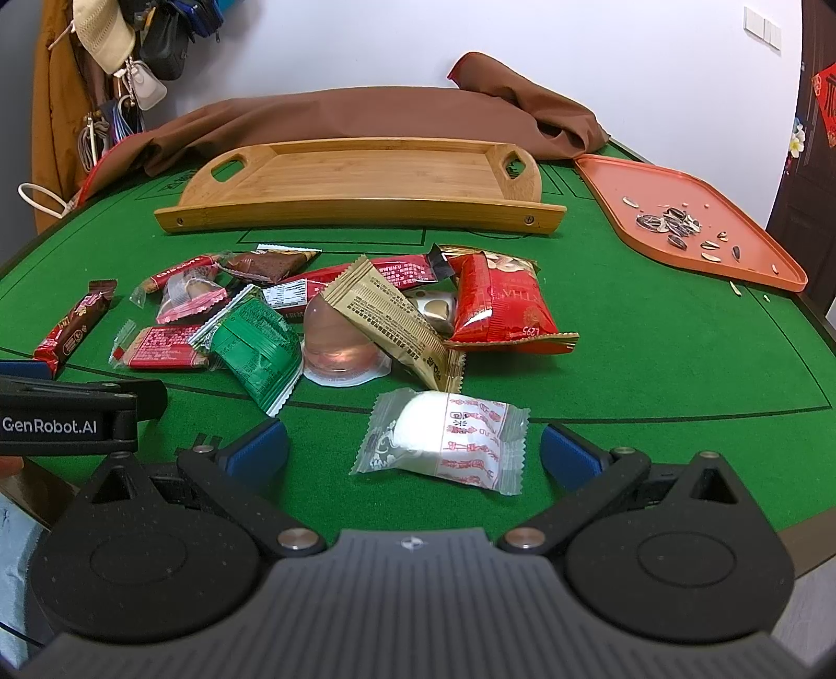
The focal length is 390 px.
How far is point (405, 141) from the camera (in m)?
0.486
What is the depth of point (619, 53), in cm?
74.5
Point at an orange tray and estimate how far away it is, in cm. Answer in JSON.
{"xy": [685, 214], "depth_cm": 34.3}
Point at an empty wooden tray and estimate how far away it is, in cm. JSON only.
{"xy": [366, 178], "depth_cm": 39.1}
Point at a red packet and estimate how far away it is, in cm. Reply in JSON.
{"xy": [499, 303], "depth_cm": 17.9}
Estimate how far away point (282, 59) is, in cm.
86.1
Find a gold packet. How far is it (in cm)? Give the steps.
Pixel: (397, 322)
Edges: (340, 275), (462, 377)
Apparent span = sqrt((462 - 340)^2 + (377 - 275)^2) = 159 px
Physical span ≈ 7.5 cm
Depth = focal length * physical span / apparent span = 390 * 7.5 / 159 = 18.4 cm
